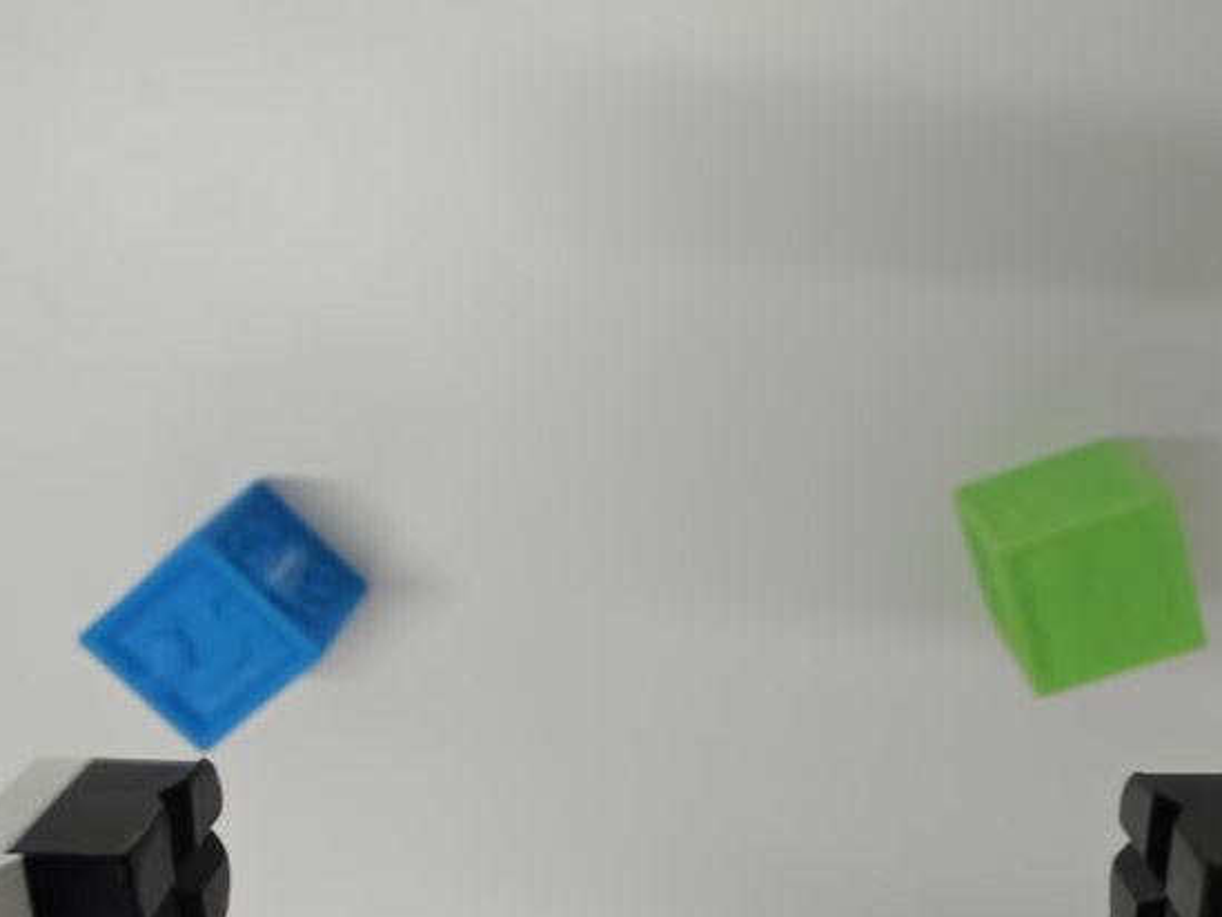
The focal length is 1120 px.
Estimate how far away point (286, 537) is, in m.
0.38
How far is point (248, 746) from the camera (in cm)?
42.1
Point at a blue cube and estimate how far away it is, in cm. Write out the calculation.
Location: (254, 597)
Opposite edges: (170, 554), (287, 683)
Span in the image = √((287 − 170)² + (683 − 554)²) = 174 px
Physical span ≈ 5.3 cm
Depth = focal length × physical span / span in the image = 1120 × 5.3 / 174 = 34.1 cm
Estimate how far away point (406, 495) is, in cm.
38.9
